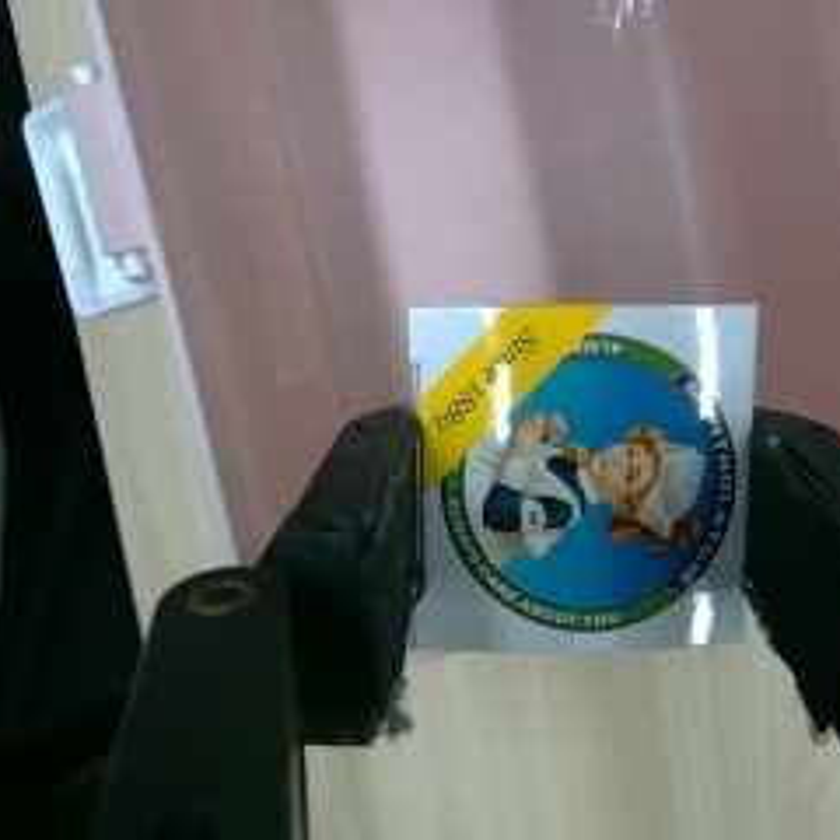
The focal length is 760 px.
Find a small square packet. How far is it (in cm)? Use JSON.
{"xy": [582, 400], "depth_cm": 9.7}
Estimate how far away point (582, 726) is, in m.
0.293
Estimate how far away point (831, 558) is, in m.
0.078
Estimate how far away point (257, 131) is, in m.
0.261
